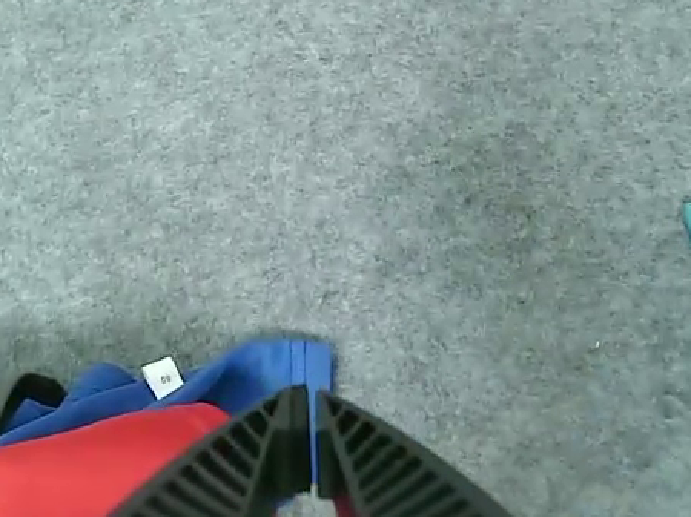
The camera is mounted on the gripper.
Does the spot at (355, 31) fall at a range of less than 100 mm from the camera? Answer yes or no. no
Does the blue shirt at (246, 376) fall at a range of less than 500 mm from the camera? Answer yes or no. yes
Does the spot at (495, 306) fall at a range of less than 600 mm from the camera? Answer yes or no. yes
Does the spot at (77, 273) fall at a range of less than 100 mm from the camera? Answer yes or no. no
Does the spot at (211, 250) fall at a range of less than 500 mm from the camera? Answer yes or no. yes
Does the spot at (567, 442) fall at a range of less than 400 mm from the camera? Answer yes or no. yes
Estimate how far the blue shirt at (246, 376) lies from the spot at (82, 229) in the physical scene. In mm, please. 115
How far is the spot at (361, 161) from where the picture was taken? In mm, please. 339
